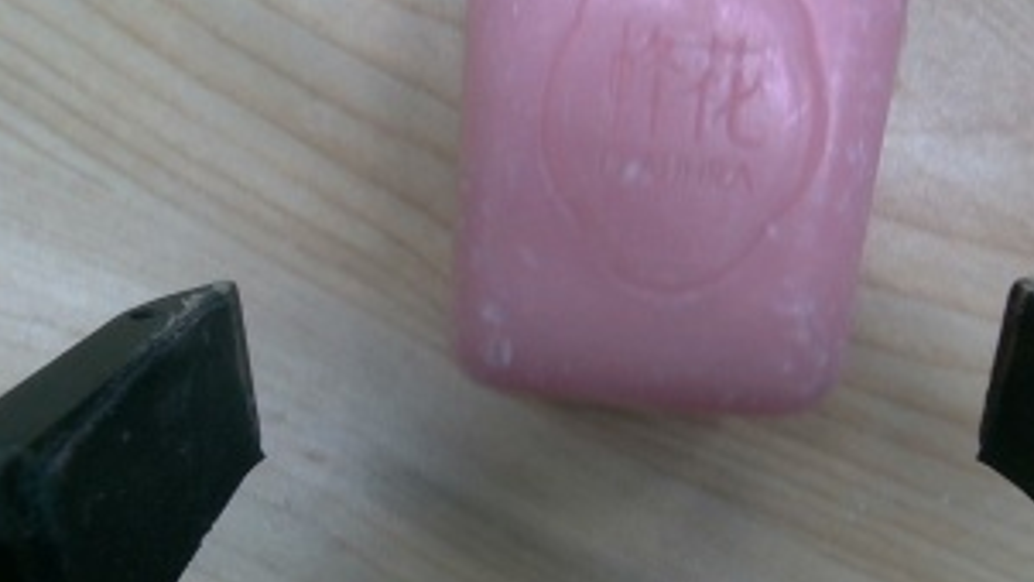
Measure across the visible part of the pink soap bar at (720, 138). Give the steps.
Real size ~ 4.7 cm
Edges: (467, 127), (878, 145)
Apparent size = sqrt((878 - 467)**2 + (145 - 127)**2) = 411 px
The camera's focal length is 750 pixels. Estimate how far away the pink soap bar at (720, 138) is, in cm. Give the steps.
Distance from the camera = focal length * real size / apparent size = 750 * 4.7 / 411 = 8.6 cm
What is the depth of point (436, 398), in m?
0.119
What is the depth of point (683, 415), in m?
0.119
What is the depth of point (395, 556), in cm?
12.5
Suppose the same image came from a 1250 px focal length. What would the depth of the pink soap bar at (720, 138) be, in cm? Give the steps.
Distance from the camera = focal length * real size / apparent size = 1250 * 4.7 / 411 = 14.3 cm
